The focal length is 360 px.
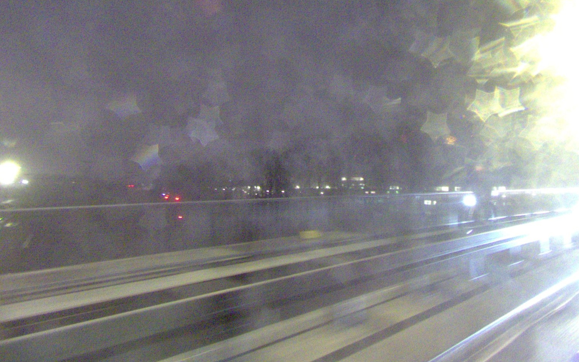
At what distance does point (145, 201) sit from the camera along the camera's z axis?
4888mm

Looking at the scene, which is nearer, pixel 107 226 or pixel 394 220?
pixel 107 226

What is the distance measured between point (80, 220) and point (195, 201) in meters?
1.46

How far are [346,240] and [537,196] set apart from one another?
174 ft

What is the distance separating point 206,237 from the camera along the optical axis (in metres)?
69.2

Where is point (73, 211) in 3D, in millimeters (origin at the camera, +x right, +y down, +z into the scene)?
(-2557, 339, 4359)

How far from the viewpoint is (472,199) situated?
8.75m

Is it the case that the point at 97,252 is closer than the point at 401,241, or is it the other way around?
the point at 97,252

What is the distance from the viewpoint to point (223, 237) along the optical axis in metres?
68.9

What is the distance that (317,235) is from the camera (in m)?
70.2

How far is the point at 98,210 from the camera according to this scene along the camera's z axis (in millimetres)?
4441

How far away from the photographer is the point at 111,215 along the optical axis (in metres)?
4.72

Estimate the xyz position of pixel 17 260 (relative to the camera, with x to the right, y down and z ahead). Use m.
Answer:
(-36.33, 10.21, 49.63)

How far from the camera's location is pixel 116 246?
59.7 metres

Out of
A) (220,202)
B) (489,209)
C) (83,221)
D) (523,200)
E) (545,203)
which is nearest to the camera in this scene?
(83,221)

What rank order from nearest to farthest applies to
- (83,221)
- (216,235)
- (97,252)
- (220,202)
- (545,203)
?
(83,221) → (220,202) → (545,203) → (97,252) → (216,235)

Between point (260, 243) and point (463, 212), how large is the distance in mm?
54439

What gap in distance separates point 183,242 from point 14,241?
62451 mm

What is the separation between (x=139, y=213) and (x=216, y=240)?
6229 centimetres

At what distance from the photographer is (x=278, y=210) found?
647 centimetres

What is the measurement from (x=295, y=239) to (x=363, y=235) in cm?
1344

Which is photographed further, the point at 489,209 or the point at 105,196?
the point at 489,209

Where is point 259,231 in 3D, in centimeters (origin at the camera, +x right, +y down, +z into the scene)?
(-632, 1028, 7627)
